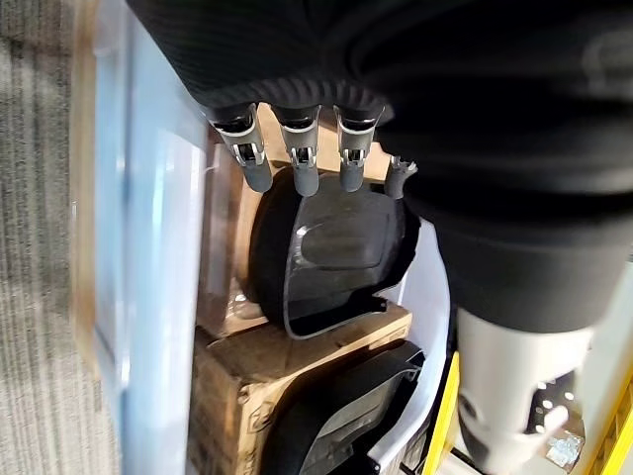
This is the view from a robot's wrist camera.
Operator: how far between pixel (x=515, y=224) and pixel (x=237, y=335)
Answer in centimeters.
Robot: 29.2 cm.
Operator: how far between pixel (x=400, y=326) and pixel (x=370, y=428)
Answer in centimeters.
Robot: 13.1 cm.
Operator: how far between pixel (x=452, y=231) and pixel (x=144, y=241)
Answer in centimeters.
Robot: 10.9 cm.
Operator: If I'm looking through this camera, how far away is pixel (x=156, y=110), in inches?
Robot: 4.1 in.
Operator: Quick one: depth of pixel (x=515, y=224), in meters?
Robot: 0.051 m.
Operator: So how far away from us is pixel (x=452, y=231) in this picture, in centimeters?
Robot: 6.1 cm.
